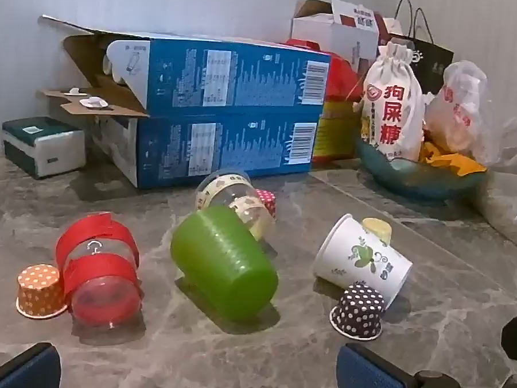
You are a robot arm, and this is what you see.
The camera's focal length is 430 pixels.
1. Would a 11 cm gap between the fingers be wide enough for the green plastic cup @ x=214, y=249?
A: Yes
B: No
A
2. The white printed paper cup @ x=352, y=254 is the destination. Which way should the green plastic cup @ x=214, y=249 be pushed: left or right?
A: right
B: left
A
